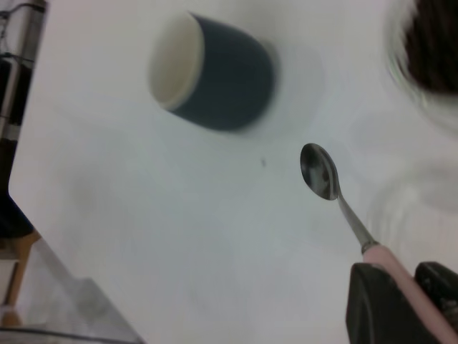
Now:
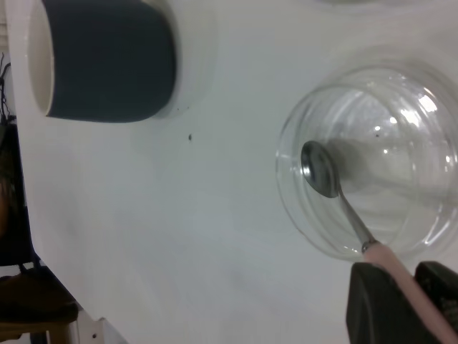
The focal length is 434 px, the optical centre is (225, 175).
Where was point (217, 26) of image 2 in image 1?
[325, 91]
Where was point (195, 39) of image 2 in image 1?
[298, 90]
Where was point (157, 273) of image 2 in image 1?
[179, 256]
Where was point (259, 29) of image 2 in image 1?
[365, 109]
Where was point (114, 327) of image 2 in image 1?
[100, 290]
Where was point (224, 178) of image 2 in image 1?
[288, 203]
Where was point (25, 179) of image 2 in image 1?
[23, 124]
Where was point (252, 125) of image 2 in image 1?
hidden
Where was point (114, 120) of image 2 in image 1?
[209, 127]
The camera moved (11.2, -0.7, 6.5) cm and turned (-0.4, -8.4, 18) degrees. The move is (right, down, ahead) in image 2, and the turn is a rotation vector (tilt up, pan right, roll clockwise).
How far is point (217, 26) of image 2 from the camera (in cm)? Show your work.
Match in image 1: (325, 91)
Lens distortion: small
With the camera's turn undone = (325, 91) rotated by (0.4, 8.4, -18) degrees = (361, 46)
Shift in x = 361 - 217 = 144 px
Pixels from centre = 361 - 225 = 136 px
Depth = (focal length * move right - pixels from centre * move ahead) / shift = (434 * 11.2 - 136 * 6.5) / 144 = (4860.8 - 884) / 144 = 3976.8 / 144 = 27.6 cm
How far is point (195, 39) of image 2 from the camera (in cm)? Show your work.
Match in image 1: (298, 90)
Lens distortion: small
With the camera's turn undone = (298, 90) rotated by (0.4, 8.4, -18) degrees = (333, 55)
Shift in x = 333 - 195 = 138 px
Pixels from centre = 333 - 225 = 108 px
Depth = (focal length * move right - pixels from centre * move ahead) / shift = (434 * 11.2 - 108 * 6.5) / 138 = (4860.8 - 702) / 138 = 4158.8 / 138 = 30.1 cm
